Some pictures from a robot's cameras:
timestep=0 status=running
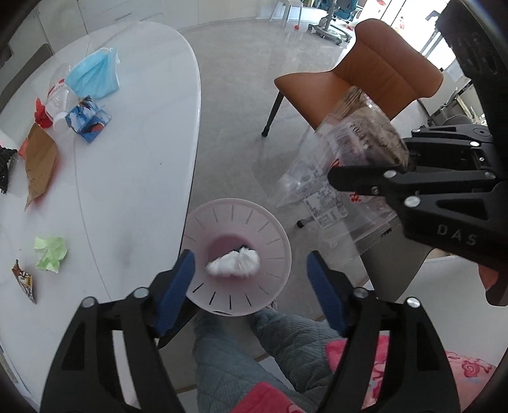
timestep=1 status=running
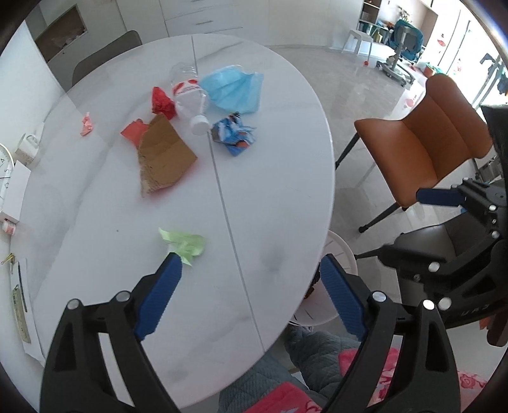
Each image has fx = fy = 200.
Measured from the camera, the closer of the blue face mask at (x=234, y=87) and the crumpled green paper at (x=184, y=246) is the crumpled green paper.
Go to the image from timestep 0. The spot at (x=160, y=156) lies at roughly 19 cm from the camera.
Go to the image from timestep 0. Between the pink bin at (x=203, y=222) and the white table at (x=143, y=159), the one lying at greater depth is the pink bin.
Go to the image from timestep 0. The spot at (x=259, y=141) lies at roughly 108 cm from the camera.
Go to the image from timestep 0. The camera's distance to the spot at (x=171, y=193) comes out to 18 cm.
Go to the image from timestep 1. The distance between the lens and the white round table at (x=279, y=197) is 27 cm.
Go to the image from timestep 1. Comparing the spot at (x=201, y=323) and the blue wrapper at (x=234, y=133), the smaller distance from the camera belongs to the spot at (x=201, y=323).
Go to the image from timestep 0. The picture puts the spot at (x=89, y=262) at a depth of 15 cm.
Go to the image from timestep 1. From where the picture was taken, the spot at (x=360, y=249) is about 97 cm away.
